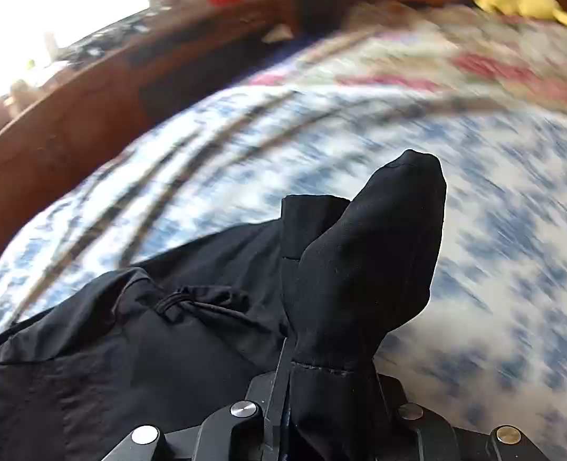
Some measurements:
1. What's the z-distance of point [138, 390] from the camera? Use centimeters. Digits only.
20.6
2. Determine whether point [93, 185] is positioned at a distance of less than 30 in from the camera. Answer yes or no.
yes
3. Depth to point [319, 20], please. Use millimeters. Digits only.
1114
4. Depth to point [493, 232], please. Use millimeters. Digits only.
251
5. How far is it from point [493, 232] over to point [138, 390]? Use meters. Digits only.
0.328
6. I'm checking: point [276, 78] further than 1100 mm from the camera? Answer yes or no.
no
